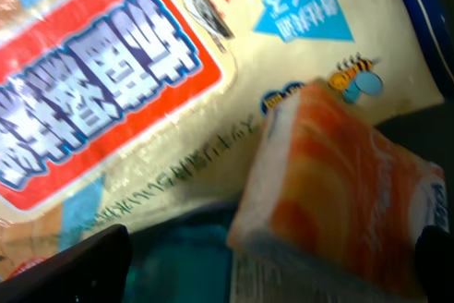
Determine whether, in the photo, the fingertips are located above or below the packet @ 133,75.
below
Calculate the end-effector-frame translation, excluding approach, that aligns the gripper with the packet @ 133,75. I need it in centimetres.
left: 4.2; up: 4.8
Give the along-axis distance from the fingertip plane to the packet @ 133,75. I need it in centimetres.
2.2
